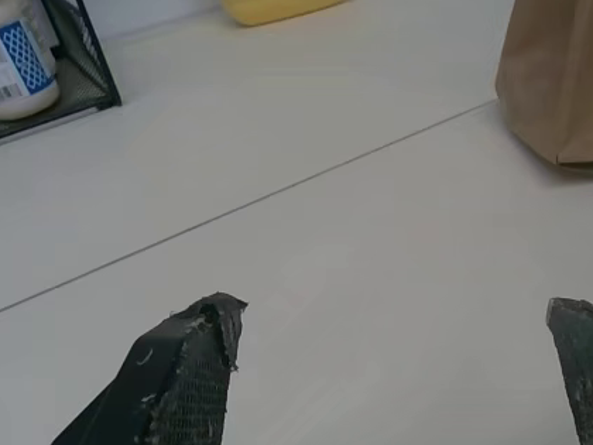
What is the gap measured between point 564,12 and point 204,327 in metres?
0.237

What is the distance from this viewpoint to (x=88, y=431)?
0.065m

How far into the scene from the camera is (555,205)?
0.867 feet

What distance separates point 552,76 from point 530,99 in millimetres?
22

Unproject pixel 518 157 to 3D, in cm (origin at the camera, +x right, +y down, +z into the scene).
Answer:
(12.4, -3.7, 30.5)

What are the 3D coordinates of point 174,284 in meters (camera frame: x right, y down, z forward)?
(-0.057, 0.030, 0.268)

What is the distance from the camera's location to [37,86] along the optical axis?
0.463m

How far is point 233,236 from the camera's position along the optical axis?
29.0 cm

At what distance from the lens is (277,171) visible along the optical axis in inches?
13.25

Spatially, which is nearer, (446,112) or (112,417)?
(112,417)

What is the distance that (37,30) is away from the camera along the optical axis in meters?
0.475

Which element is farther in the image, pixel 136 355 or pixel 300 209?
pixel 300 209

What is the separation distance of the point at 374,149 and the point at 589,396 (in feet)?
0.875

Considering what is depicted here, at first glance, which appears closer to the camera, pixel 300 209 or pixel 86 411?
pixel 86 411

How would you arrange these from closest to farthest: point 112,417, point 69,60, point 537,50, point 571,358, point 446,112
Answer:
point 112,417 < point 571,358 < point 537,50 < point 446,112 < point 69,60

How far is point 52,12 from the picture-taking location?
567 mm

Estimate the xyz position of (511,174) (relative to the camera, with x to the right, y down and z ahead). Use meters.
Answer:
(0.115, -0.026, 0.293)

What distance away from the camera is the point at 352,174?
31.9 cm

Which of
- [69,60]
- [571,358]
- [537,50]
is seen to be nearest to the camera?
[571,358]

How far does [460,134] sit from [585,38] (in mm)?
106

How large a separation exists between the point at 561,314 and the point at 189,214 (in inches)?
9.61

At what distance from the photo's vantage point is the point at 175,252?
0.289 m

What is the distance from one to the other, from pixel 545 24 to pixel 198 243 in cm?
20.0
